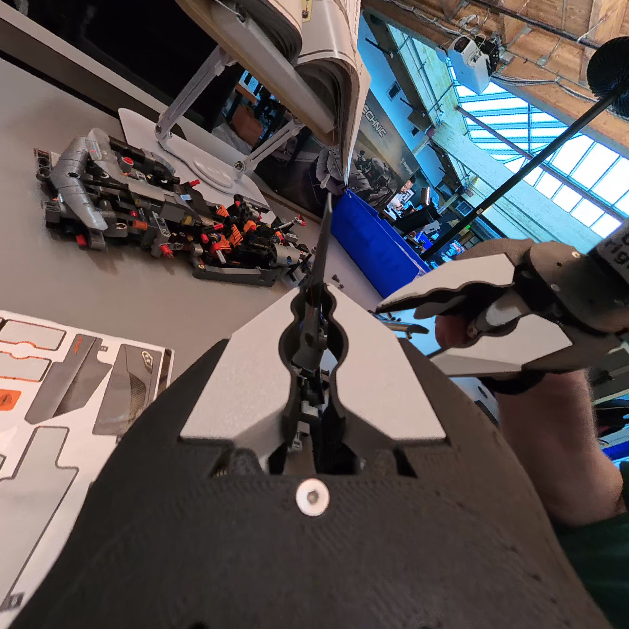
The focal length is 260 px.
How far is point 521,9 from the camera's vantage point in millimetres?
3325

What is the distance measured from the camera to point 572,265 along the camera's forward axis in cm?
18.1

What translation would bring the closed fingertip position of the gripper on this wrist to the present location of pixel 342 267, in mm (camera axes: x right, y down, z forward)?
(60, -84, 411)

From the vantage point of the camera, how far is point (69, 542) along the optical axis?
0.047 metres

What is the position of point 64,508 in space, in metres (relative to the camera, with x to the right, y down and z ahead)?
(-0.102, 0.079, 0.108)

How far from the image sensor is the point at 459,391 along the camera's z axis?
0.075 m

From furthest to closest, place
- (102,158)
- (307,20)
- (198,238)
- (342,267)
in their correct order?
(342,267) > (307,20) > (198,238) > (102,158)

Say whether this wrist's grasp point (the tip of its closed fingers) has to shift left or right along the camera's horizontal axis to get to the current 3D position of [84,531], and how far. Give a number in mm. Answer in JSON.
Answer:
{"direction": "left", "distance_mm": 42}

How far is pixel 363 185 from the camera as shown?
27.54 inches

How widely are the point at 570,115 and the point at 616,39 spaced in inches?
125.84

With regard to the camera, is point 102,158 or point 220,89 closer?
point 102,158

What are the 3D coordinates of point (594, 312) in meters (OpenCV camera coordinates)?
(0.174, -0.002, 0.164)

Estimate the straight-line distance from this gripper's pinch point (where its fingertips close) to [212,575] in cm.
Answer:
12.5

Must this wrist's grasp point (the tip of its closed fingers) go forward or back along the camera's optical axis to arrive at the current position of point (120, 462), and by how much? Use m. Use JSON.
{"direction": "back", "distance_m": 0.093}

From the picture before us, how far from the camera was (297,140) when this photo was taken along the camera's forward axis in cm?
53.4

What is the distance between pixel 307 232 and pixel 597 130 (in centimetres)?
472.6

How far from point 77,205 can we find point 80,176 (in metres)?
0.035

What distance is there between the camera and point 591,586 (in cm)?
20.2

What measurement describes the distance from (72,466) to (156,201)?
0.573 ft

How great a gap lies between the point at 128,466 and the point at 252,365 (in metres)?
0.037

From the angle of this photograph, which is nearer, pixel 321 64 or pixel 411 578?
pixel 411 578

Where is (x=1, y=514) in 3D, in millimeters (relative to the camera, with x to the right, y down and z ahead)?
(-116, 74, 97)

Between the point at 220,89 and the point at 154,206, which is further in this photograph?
the point at 220,89

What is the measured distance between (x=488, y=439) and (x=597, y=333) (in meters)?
0.163

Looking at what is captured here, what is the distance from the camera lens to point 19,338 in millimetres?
133

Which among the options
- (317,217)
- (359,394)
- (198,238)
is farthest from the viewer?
(317,217)

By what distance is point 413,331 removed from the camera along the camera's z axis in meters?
0.196
